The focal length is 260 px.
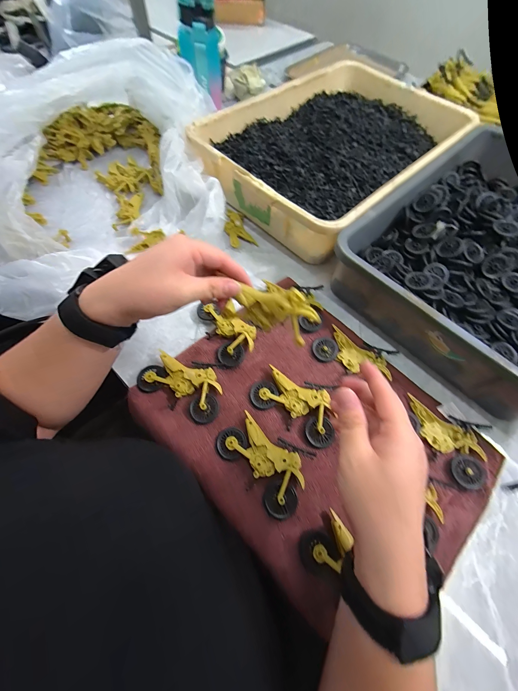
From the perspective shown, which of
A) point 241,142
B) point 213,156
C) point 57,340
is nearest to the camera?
point 57,340

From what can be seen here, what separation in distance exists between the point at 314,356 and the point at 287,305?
0.531 ft

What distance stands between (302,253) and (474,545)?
452 mm

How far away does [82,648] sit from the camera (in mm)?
278

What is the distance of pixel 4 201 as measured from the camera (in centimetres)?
39.8

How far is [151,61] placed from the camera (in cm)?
46.4

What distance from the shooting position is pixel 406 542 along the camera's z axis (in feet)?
0.52

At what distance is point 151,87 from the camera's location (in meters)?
0.51

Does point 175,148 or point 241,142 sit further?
point 241,142

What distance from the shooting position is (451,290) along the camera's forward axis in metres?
0.42

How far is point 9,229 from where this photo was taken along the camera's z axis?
0.39m

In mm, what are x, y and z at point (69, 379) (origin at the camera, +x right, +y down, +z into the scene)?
(-190, 34, 264)

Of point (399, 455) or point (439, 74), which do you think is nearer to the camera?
point (399, 455)

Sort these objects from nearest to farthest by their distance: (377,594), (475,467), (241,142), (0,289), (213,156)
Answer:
(377,594)
(475,467)
(0,289)
(213,156)
(241,142)

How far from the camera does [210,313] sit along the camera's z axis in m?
0.40

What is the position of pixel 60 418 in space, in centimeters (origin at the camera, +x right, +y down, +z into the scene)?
(-22.2, 8.1, 29.4)

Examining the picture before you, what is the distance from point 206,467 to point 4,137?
60.6cm

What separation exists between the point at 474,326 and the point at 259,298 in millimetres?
372

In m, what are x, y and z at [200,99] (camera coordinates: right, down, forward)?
(-0.108, -0.452, 0.482)

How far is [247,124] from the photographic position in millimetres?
543

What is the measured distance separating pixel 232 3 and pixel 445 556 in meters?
1.57

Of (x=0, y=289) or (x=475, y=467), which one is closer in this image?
(x=475, y=467)

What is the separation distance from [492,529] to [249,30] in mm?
1574
